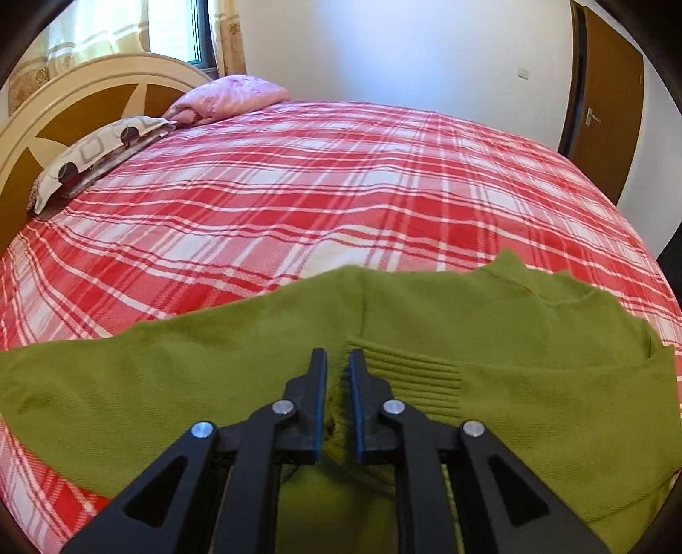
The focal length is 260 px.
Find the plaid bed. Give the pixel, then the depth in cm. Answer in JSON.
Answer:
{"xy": [298, 179], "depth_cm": 32.5}

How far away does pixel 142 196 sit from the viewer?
1.121 ft

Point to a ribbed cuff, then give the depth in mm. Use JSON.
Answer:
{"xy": [408, 370], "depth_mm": 125}

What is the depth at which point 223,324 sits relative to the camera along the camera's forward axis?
16.2cm

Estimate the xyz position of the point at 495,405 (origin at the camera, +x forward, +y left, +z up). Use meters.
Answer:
(0.109, -0.086, -0.061)

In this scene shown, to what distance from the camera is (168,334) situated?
15.6 centimetres

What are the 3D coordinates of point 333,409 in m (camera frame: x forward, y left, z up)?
(0.112, 0.000, -0.055)

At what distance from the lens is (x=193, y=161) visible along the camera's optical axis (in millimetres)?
428

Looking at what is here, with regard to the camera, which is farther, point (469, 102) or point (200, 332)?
point (469, 102)

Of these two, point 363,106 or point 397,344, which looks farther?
point 363,106

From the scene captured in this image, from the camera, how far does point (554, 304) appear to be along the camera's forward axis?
0.160m

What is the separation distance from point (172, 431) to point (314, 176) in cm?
32.7

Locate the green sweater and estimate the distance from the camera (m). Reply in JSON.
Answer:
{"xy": [469, 323], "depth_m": 0.153}

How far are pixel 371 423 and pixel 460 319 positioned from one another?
110 mm

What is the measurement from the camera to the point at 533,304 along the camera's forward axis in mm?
160

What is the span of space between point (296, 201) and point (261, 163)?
164mm

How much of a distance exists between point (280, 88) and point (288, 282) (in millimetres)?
1373

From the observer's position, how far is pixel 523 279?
17.7 cm

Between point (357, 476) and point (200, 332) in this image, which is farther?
point (200, 332)

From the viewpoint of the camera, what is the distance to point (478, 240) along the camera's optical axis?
0.726ft
